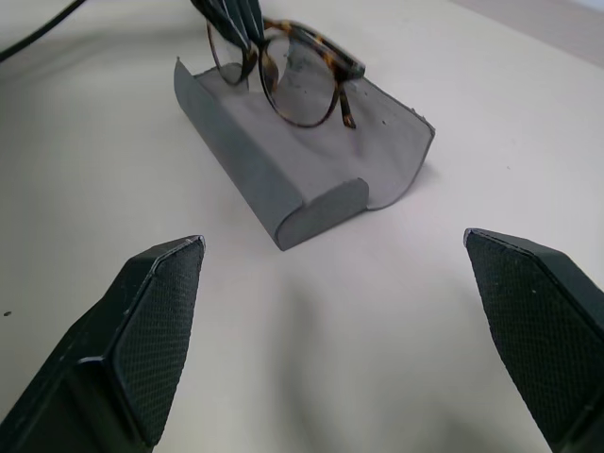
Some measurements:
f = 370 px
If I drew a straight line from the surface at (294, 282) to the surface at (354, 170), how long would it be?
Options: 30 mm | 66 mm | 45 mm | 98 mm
98 mm
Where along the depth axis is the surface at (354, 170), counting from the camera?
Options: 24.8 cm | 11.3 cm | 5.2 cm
24.8 cm
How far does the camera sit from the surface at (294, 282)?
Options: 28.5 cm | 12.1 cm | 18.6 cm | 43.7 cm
18.6 cm
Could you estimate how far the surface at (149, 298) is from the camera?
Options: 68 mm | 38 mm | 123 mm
68 mm
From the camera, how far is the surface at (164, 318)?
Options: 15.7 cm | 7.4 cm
7.4 cm
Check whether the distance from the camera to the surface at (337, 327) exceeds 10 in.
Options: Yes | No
No
